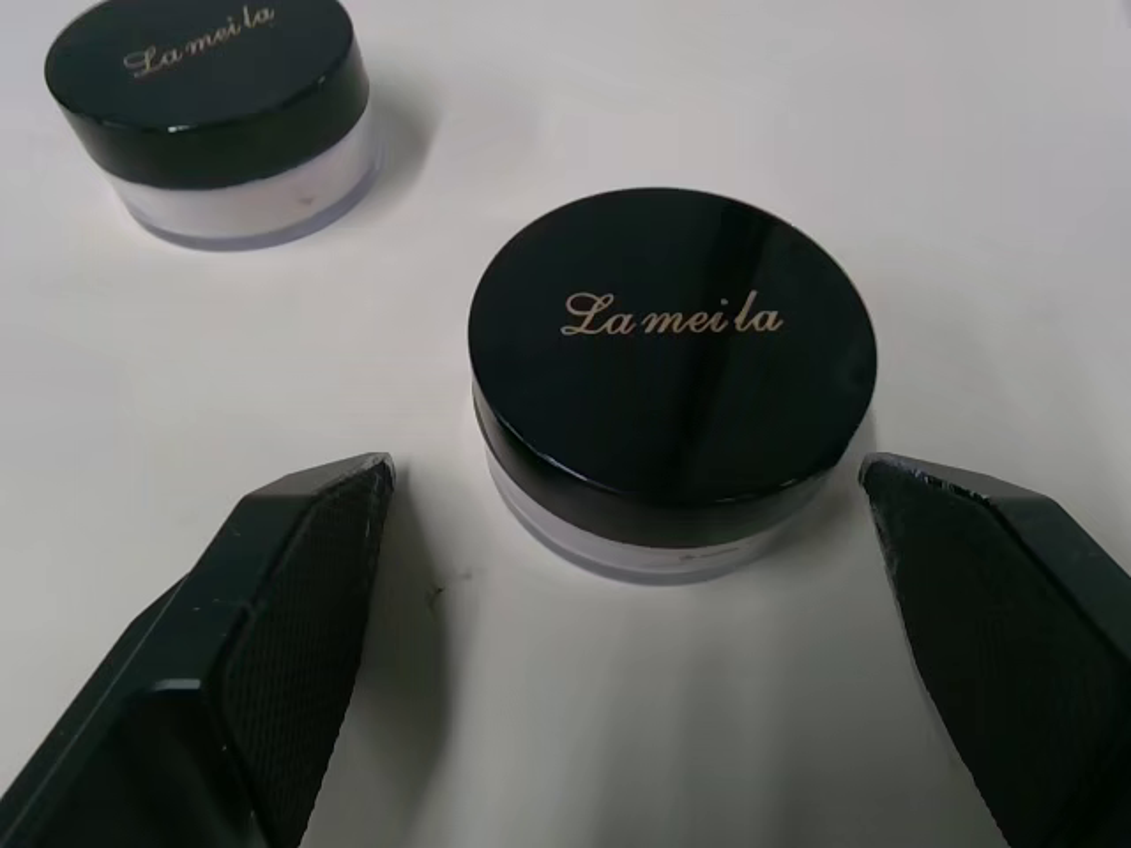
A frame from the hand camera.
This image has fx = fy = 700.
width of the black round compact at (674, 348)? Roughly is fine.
Around 5 centimeters.
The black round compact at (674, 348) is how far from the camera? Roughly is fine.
Around 9 centimeters.
